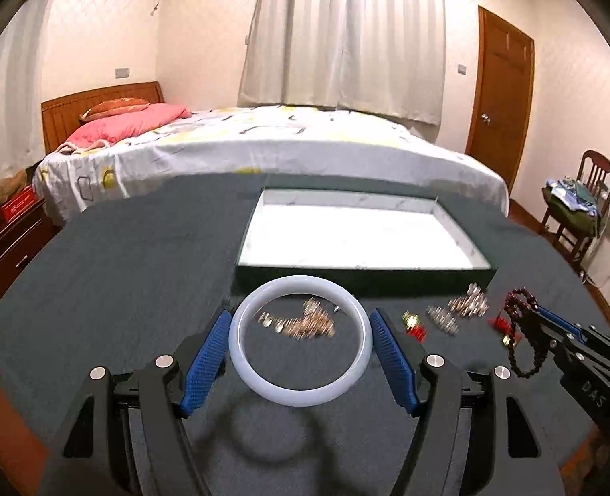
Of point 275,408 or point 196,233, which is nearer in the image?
point 275,408

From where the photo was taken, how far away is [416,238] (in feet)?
1.186

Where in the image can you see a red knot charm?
(415, 330)

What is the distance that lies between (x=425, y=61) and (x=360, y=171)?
1.726 meters

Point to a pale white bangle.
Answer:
(244, 364)

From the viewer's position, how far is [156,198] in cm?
44.6

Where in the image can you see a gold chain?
(301, 322)

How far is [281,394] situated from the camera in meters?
0.091

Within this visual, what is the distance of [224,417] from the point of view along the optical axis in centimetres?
14.7

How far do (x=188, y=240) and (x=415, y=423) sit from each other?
0.348 m

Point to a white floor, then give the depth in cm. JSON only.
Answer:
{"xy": [353, 235], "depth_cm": 35.7}

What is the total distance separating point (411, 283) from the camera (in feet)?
0.849

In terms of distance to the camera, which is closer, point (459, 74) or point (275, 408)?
point (275, 408)

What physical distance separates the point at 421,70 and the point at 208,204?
2.038 meters

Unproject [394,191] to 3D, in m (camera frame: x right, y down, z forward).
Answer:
(0.217, -0.138, 0.563)

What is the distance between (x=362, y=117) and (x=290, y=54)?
76.9 centimetres

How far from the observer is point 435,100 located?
159.3 centimetres

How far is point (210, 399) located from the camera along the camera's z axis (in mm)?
158

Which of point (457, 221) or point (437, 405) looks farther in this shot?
point (457, 221)

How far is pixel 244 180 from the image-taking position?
0.581 metres

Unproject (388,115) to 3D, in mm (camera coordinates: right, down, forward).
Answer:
(682, -1069, 1718)
